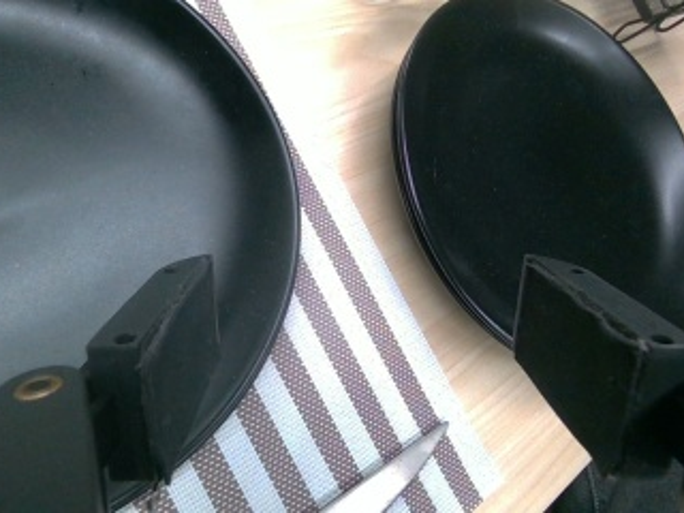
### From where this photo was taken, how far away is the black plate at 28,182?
162 mm

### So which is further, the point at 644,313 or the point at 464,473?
the point at 464,473

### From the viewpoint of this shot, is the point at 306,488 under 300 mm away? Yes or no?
yes

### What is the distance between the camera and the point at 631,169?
294 mm

